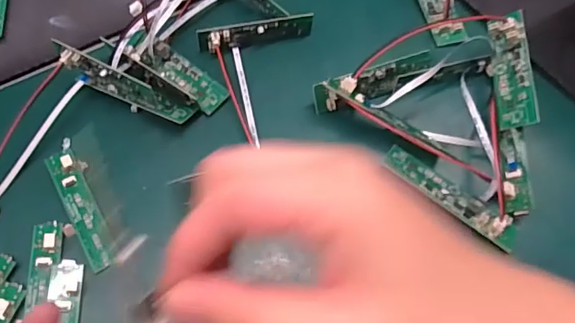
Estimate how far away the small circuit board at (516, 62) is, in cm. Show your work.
Endpoints: (506, 15), (525, 126)
Real size ≈ 7.2 cm
Size in pixels = √((525 − 506)² + (126 − 15)²) = 113 px
Focal length ≈ 510 px
Depth = focal length × real size ÷ size in pixels = 510 × 7.2 ÷ 113 = 32.5 cm
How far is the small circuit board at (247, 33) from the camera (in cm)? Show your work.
Endpoints: (197, 42), (312, 23)
Real size ≈ 8.4 cm
Size in pixels = √((312 − 197)² + (42 − 23)²) = 117 px
Depth = focal length × real size ÷ size in pixels = 510 × 8.4 ÷ 117 = 36.6 cm
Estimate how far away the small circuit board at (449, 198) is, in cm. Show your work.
Endpoints: (387, 151), (514, 239)
Real size ≈ 9.2 cm
Size in pixels = √((514 − 387)² + (239 − 151)²) = 155 px
Depth = focal length × real size ÷ size in pixels = 510 × 9.2 ÷ 155 = 30.3 cm
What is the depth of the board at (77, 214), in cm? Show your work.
Endpoints: (57, 153), (107, 267)
Real size ≈ 7.7 cm
Size in pixels = √((107 − 57)² + (267 − 153)²) = 124 px
Depth = focal length × real size ÷ size in pixels = 510 × 7.7 ÷ 124 = 31.7 cm
